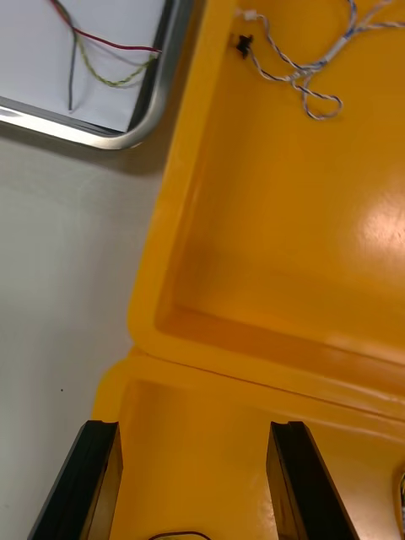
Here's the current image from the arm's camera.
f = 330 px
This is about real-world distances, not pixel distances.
Euclidean distance point <313, 203> to point <278, 148> = 1.9 in.
depth to point <303, 242> = 10.0 in.
point <303, 242> distance from point <70, 75> = 8.5 in.
point <313, 203> camera depth = 9.9 in.
Distance (point <206, 485>, point <166, 52>) = 13.3 in.
camera depth of point <70, 75> = 9.7 in.
